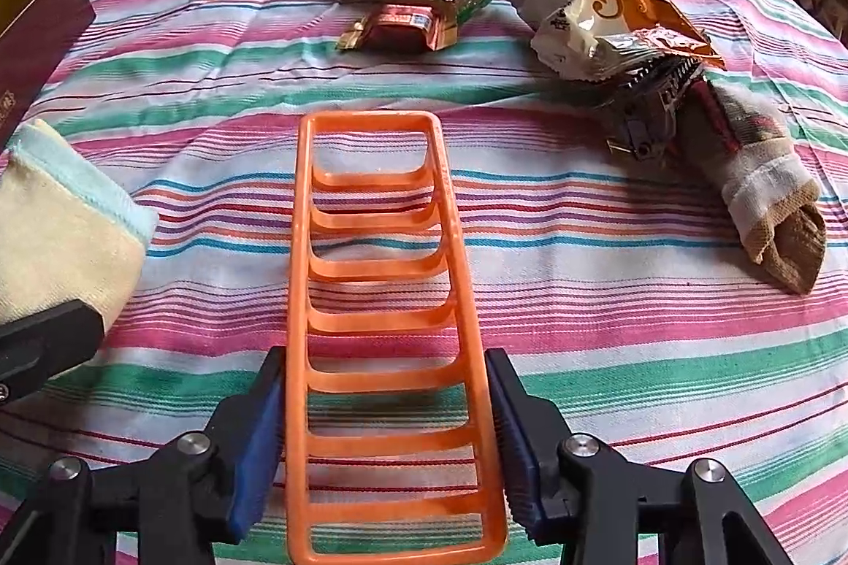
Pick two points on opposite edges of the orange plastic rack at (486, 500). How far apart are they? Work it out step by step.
True size ≈ 4.7 cm
Edge pixels: (287, 344), (480, 337)
Size in pixels = √((480 - 287)² + (344 - 337)²) = 193 px
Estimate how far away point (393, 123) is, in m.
0.15
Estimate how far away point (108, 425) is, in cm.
11.7
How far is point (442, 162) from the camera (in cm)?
14.1
